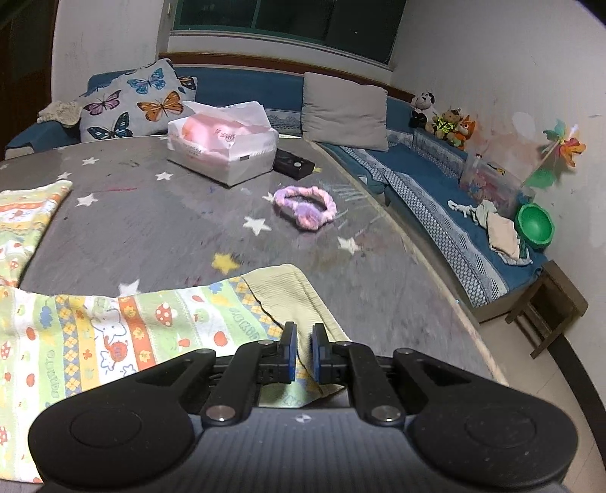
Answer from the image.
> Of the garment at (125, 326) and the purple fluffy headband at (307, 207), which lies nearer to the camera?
The garment.
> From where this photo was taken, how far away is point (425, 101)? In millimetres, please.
1793 mm.
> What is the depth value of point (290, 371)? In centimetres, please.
9.0 cm.
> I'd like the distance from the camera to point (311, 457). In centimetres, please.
4.3 cm.
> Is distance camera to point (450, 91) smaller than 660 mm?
No.
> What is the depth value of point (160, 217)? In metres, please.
0.234 m.
